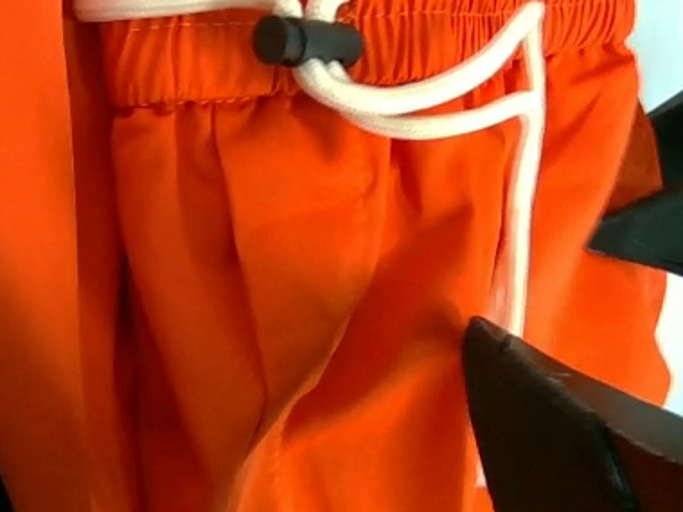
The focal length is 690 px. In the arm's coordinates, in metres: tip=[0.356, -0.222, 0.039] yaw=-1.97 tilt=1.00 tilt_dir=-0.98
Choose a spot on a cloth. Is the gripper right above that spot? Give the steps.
Cloth: pixel (211, 291)
Where the gripper would land: (259, 331)
Error right in the image: about -0.019 m
Error up in the image: about 0.012 m
Image right, in the arm's axes = (cos(yaw), sin(yaw)) = (cos(-1.97), sin(-1.97)) = (-0.389, -0.921)
Image up, in the arm's axes = (-sin(yaw), cos(yaw)) = (0.921, -0.389)
Move = error right * image right + error up * image up = -0.019 * (-0.389, -0.921) + 0.012 * (0.921, -0.389) = (0.018, 0.013) m
New position = tip + move = (0.356, -0.222) + (0.018, 0.013) = (0.374, -0.209) m
Length of the move = sqrt(0.018^2 + 0.013^2) = 0.022 m
Lined up (within 0.02 m)? 0.022 >= 0.02, so no
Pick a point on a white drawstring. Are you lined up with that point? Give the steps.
White drawstring: pixel (385, 112)
Where the gripper would land: (259, 331)
Error right in the image: about 0.015 m
Error up in the image: about 0.045 m
Image right, in the arm's axes = (cos(yaw), sin(yaw)) = (cos(-1.97), sin(-1.97)) = (-0.389, -0.921)
Image up, in the arm's axes = (-sin(yaw), cos(yaw)) = (0.921, -0.389)
Move = error right * image right + error up * image up = 0.015 * (-0.389, -0.921) + 0.045 * (0.921, -0.389) = (0.036, -0.031) m
New position = tip + move = (0.356, -0.222) + (0.036, -0.031) = (0.392, -0.253) m
Length of the move = sqrt(0.036^2 + (-0.031)^2) = 0.048 m
Lined up (within 0.02 m)? 0.048 >= 0.02, so no
